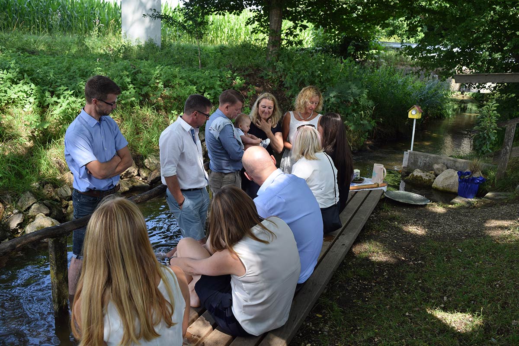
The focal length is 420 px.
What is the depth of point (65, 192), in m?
6.566
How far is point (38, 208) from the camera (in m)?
6.098
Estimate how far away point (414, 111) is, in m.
8.297
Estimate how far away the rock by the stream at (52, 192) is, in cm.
648.0
